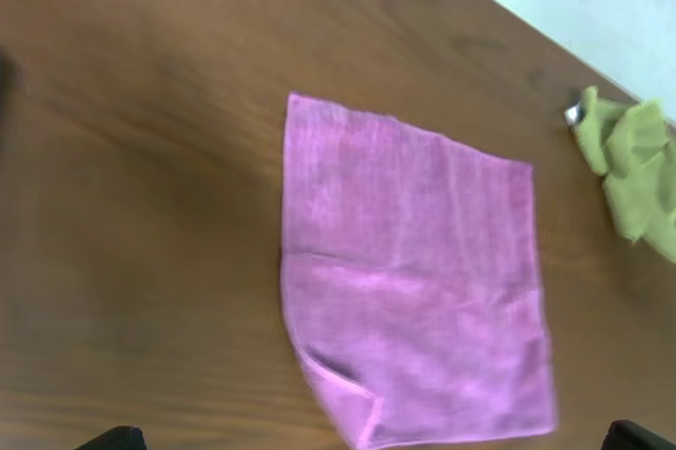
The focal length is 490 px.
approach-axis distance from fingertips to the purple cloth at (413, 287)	31.2 centimetres
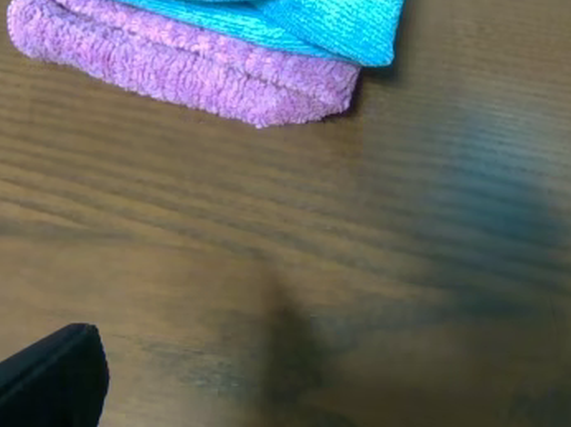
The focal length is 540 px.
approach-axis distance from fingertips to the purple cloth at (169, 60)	14.0 centimetres
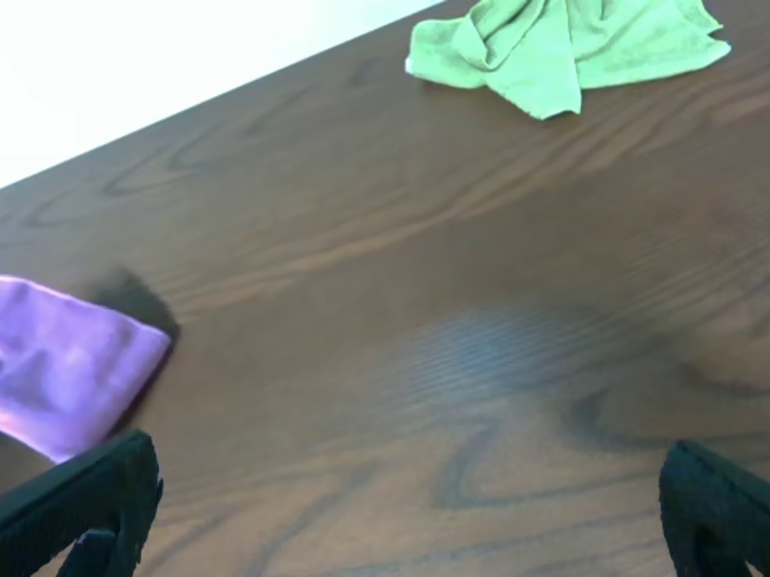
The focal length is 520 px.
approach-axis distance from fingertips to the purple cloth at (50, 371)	27.6 centimetres
